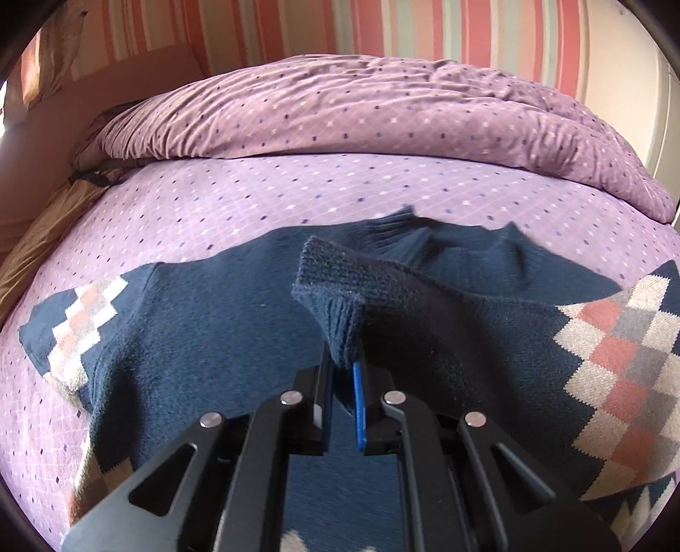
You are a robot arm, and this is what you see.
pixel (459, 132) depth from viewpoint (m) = 0.348
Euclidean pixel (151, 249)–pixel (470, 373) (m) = 0.387
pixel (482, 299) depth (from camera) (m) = 0.174
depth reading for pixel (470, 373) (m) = 0.133
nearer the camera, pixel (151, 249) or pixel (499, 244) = pixel (499, 244)
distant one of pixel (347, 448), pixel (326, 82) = pixel (326, 82)
